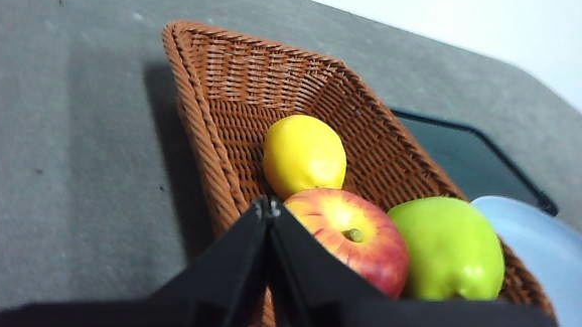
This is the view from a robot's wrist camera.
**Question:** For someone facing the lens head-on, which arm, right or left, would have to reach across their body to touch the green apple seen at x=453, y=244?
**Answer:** right

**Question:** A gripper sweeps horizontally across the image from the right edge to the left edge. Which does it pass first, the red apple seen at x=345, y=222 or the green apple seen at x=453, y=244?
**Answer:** the green apple

